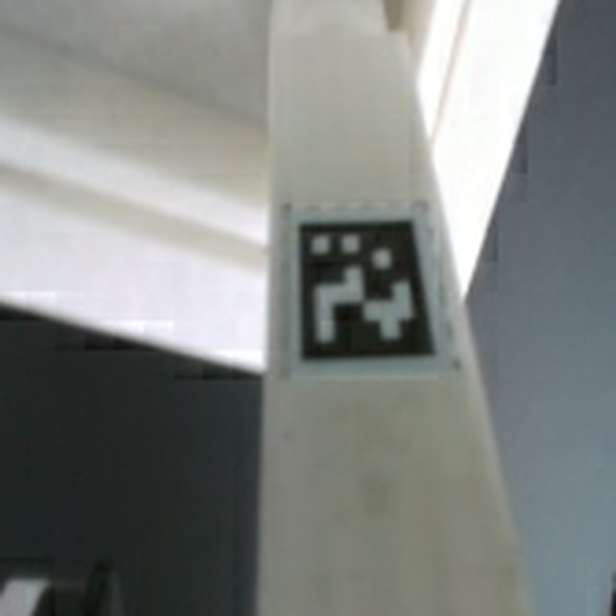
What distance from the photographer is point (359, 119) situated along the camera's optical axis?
0.114 meters

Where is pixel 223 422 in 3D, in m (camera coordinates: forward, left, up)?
(0.223, 0.032, -0.025)

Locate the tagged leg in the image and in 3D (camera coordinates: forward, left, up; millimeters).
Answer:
(370, 462), at (76, -8, -11)

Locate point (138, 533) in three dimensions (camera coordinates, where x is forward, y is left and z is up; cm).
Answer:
(24.2, 7.0, -5.2)

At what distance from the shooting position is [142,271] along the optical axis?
16.4cm

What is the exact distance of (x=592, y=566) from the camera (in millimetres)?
269

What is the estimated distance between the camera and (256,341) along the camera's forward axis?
17.1 centimetres

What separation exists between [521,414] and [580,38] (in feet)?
0.294

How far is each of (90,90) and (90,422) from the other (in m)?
0.083

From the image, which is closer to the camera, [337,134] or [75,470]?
[337,134]

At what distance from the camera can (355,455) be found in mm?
76

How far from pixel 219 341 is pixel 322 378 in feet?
0.304

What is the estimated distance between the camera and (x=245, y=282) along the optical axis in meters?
0.166

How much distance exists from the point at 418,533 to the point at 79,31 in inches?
5.35

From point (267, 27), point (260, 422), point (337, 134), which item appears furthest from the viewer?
point (260, 422)

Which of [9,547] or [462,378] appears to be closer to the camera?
[462,378]

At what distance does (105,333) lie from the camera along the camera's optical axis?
0.205 metres

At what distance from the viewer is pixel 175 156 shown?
16.2 centimetres
